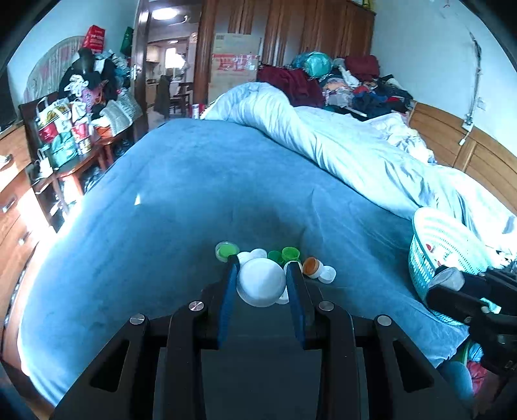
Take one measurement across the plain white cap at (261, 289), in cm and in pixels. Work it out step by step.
Real size ~ 3.1 cm
Edges: (261, 257), (261, 307)
Size in pixels = 307 - 257 = 50 px
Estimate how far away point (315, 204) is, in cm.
50.7
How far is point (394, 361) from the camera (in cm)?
4.3
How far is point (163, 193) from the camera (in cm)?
45.4
